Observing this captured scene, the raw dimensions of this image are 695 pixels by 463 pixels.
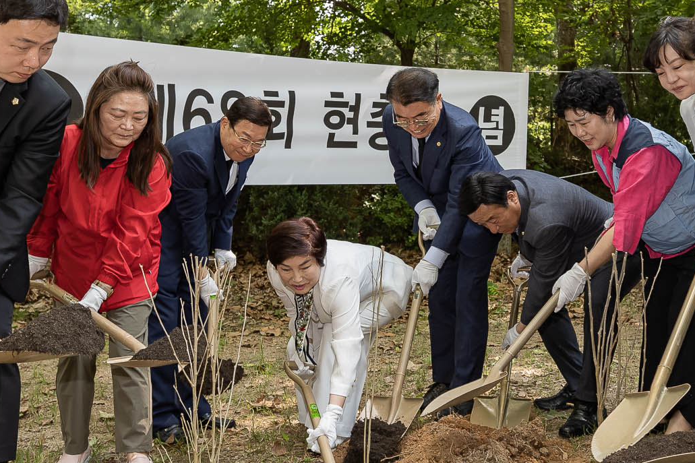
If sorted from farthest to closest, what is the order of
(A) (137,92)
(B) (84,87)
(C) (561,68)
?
(C) (561,68) > (B) (84,87) > (A) (137,92)

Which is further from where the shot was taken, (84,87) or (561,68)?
(561,68)

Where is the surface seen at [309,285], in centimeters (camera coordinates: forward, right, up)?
(339, -14, -21)

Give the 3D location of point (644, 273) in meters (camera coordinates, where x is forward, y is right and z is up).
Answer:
(3.59, 1.33, -0.18)

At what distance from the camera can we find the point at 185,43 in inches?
346

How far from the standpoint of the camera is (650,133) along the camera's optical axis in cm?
346

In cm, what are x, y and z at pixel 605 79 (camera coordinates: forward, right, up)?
(331, 107, 63)

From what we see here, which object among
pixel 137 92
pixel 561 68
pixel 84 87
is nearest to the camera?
pixel 137 92

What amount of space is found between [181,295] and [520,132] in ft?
12.6

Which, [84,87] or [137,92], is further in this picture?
[84,87]

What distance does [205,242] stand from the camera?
12.9 ft

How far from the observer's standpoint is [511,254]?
26.7 feet

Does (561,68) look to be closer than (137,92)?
No

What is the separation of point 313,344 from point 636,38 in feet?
20.8

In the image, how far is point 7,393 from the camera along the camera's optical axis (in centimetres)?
288

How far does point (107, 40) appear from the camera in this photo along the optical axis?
17.5 feet

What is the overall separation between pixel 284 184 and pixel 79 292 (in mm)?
3642

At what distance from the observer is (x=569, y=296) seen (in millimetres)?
3665

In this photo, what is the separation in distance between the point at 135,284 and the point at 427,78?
1499mm

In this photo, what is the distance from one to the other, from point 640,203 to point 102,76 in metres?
2.17

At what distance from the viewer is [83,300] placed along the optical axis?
3.28m

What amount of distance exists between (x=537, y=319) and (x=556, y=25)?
570 centimetres

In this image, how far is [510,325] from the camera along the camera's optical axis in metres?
4.09
